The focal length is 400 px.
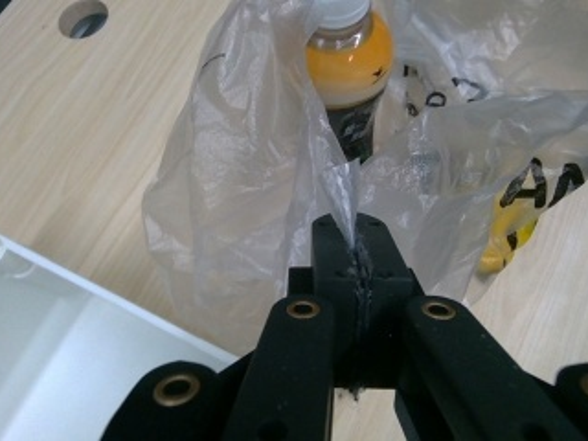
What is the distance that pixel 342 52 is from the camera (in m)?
0.185

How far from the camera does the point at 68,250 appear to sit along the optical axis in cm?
31.8

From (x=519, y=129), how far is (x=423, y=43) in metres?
0.117

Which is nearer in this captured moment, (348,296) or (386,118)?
(348,296)

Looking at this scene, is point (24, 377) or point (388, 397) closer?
point (388, 397)

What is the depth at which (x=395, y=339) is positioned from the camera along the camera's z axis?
8.0cm

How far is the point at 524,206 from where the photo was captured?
23.5cm

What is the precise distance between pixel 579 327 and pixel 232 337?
0.775 ft

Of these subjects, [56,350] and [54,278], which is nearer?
[54,278]

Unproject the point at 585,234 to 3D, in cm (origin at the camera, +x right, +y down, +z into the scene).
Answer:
(21.1, 1.0, 27.9)

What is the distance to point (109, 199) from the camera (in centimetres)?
32.8

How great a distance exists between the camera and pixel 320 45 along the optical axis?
185 mm

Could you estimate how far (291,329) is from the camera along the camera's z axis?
6.8 centimetres

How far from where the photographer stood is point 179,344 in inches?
11.21

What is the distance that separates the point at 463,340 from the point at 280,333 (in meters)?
0.030

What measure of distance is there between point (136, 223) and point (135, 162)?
0.177ft

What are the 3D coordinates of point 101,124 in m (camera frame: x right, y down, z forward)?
(-0.166, -0.084, 0.352)

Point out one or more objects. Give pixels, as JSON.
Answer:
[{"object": "film", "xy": [350, 63]}]
